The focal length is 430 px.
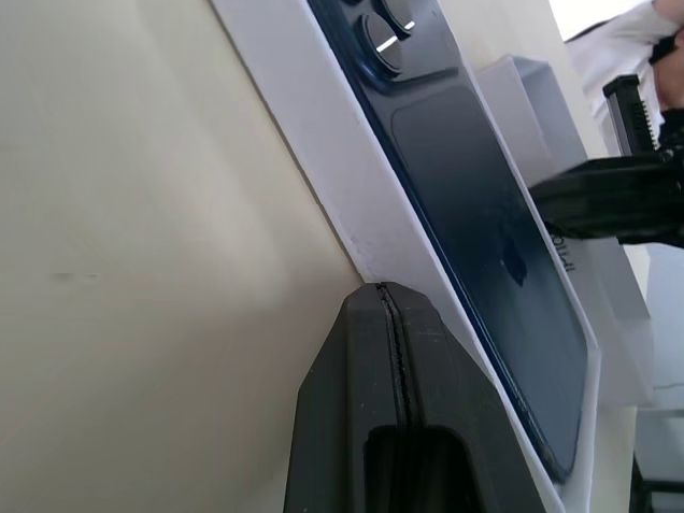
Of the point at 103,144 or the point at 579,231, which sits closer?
the point at 103,144

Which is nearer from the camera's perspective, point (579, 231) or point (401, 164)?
point (401, 164)

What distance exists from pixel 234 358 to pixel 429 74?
98 mm

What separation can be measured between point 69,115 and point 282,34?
0.158ft

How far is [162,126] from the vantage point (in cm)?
8.5

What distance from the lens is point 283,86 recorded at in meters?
0.098

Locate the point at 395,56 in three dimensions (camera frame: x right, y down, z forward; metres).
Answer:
(0.014, -0.053, 0.111)

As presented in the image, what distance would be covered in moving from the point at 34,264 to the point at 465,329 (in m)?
0.082

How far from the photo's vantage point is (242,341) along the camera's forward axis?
0.082 m

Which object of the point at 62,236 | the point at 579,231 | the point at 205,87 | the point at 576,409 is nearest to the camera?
the point at 62,236

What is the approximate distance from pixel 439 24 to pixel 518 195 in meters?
0.067

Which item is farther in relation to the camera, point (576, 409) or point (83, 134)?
point (576, 409)

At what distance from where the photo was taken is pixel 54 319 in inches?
2.47

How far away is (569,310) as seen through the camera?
0.156 meters

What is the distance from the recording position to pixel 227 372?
0.078 metres

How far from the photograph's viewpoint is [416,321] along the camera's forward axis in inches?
2.96

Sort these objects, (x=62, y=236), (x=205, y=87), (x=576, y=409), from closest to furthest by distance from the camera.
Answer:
(x=62, y=236)
(x=205, y=87)
(x=576, y=409)

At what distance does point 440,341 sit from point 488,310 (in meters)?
0.038

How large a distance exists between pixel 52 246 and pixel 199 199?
28 mm

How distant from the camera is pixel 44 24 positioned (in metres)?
0.073

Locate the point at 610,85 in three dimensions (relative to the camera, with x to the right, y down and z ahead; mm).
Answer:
(116, -74, 179)

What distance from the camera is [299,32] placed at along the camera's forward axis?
93mm

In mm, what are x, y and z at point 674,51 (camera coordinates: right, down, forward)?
(680, -421, 850)
